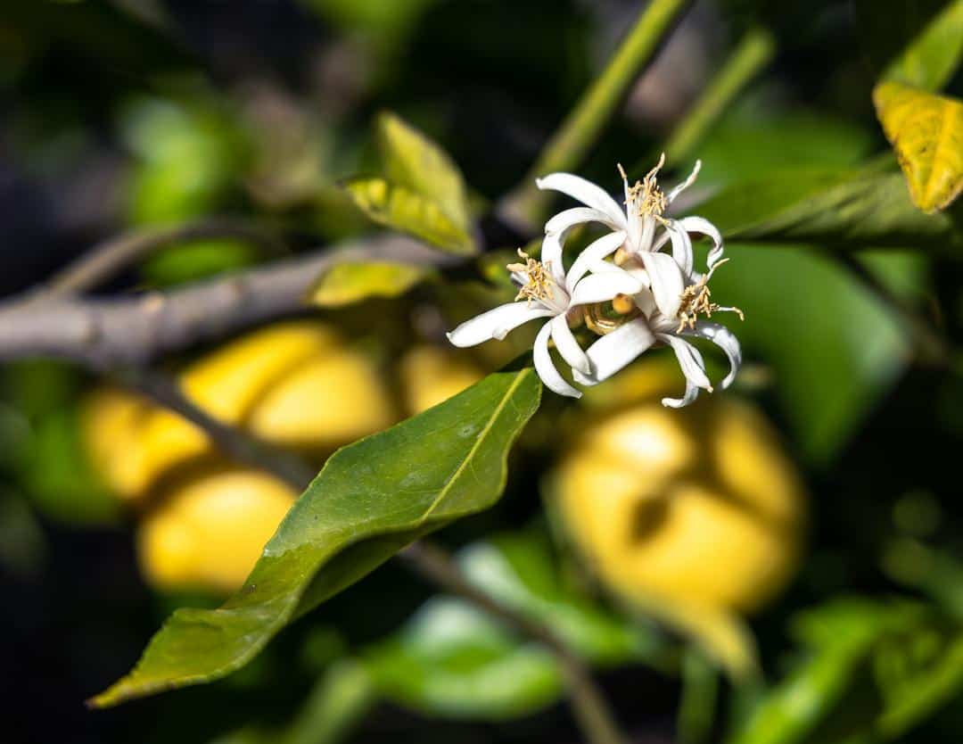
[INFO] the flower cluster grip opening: 2.1 inches
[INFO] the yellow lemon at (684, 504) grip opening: 2.7 inches
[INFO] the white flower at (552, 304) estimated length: 1.5 inches
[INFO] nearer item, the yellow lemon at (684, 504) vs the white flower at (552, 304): The white flower
